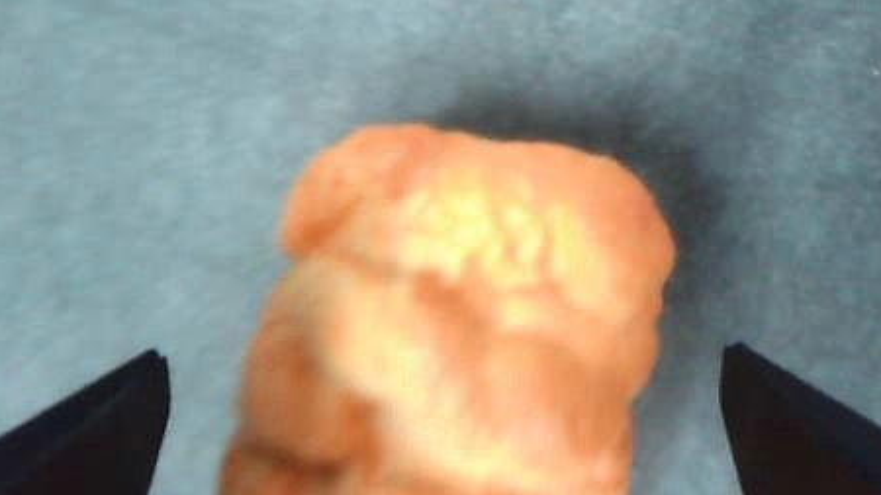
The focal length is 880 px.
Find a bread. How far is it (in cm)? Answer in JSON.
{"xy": [457, 343], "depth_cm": 10.7}
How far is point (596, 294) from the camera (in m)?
0.113
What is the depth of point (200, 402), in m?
0.153
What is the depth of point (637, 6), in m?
0.153
